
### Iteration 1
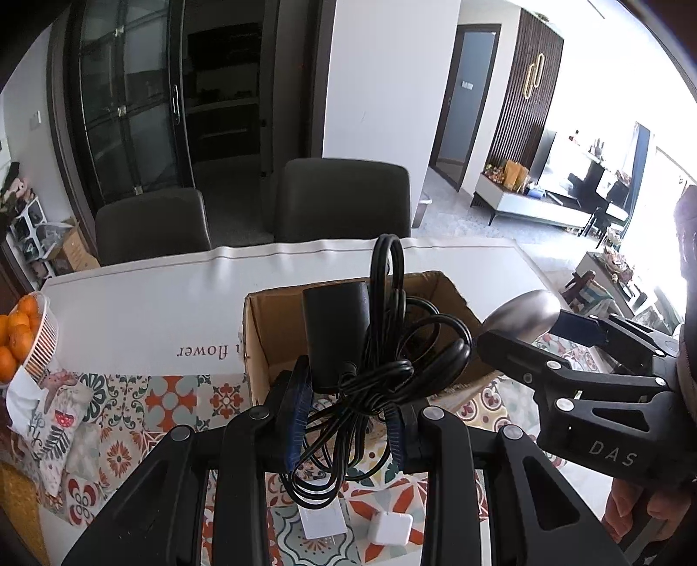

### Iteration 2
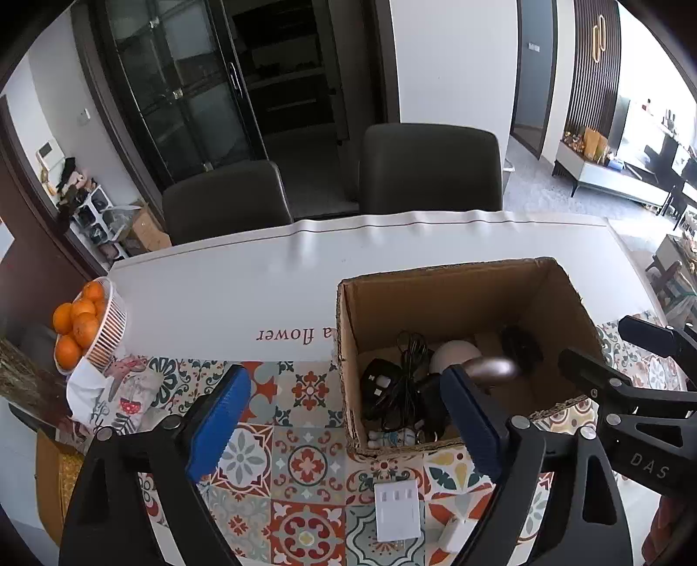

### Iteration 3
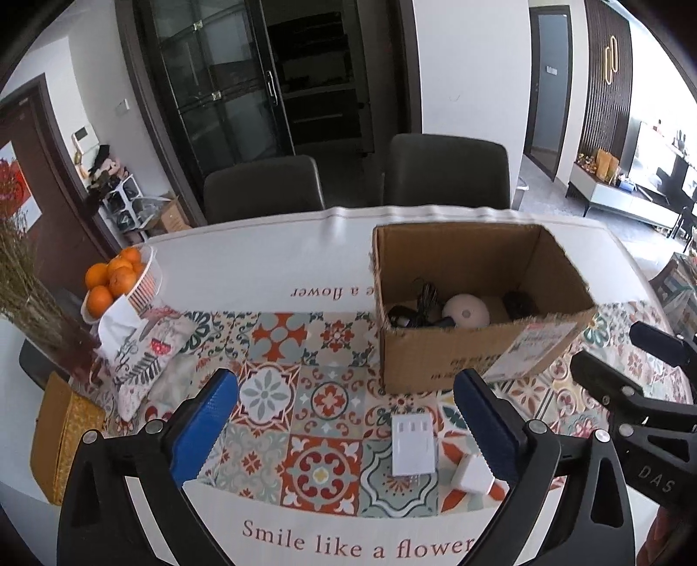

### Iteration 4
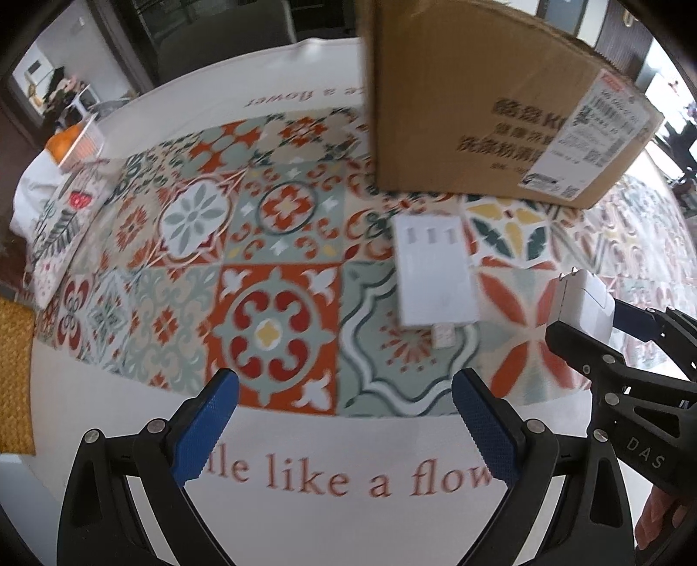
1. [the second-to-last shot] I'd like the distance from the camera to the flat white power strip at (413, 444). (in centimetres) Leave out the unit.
27.0
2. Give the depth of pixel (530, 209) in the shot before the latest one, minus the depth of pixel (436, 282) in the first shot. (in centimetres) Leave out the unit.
146.5
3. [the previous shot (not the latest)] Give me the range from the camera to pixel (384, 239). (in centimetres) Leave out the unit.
32.1
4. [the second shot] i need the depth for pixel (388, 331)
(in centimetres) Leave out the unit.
31.2
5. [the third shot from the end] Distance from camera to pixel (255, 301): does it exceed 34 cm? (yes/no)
Yes.
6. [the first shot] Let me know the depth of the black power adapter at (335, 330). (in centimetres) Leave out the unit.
10.0
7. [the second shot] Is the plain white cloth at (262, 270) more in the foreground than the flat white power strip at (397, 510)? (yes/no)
No.
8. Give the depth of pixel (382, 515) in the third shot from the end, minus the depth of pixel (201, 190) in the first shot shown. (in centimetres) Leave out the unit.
-202.6
